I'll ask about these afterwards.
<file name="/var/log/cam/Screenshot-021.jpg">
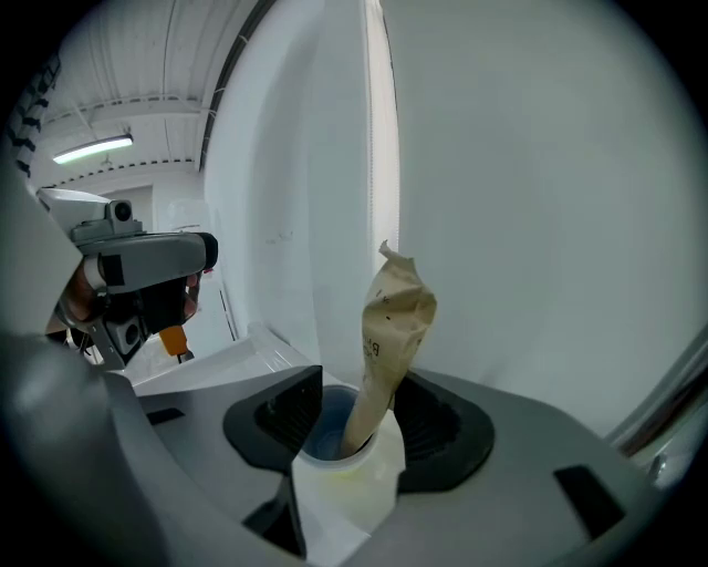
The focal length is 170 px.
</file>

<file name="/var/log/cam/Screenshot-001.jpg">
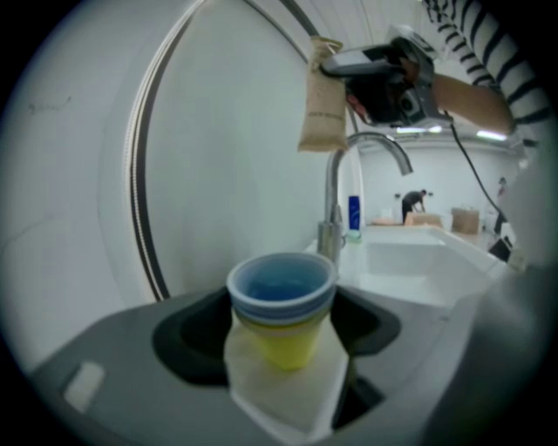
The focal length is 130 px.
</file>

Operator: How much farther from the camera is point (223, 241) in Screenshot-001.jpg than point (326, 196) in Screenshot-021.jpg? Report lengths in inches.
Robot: 3.1 inches
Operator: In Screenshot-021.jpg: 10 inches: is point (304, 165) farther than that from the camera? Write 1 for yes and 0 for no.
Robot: 0
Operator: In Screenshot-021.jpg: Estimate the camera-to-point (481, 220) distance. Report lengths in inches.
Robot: 7.3 inches
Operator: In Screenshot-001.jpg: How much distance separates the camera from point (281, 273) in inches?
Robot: 4.7 inches
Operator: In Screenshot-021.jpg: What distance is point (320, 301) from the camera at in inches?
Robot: 9.1 inches
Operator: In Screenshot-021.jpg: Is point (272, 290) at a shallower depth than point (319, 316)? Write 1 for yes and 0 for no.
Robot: 0
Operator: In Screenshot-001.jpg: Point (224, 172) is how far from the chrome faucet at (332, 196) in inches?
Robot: 9.3 inches
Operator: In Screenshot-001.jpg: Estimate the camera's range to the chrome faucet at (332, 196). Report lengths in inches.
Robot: 8.5 inches
